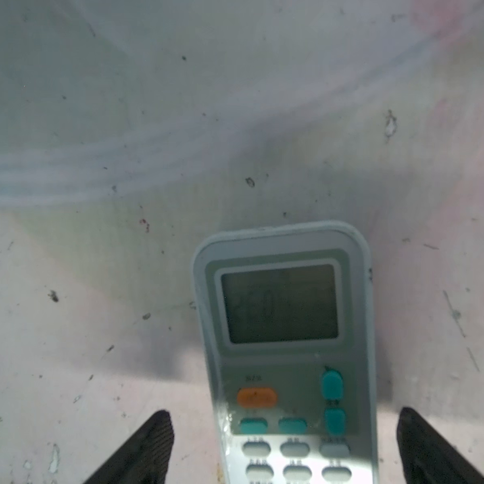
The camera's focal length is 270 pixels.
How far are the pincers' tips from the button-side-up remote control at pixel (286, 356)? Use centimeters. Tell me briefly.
Close to 2.4 centimetres.
